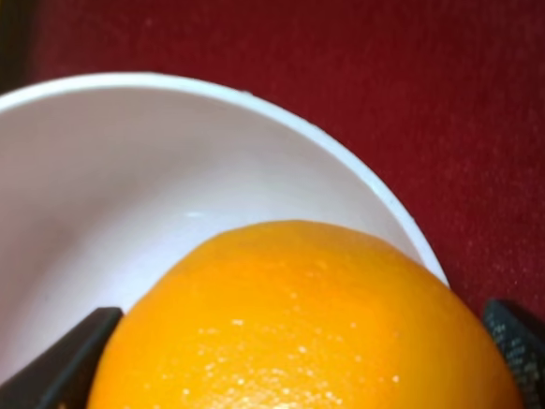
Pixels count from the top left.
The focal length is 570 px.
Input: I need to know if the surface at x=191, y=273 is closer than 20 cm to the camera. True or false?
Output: True.
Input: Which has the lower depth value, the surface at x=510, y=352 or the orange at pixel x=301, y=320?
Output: orange at pixel x=301, y=320
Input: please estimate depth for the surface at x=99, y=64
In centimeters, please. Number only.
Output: 19.7
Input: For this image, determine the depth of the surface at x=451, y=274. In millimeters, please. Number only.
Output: 204
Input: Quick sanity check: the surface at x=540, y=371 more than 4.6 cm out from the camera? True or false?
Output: True.
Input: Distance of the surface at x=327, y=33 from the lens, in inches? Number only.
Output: 7.7
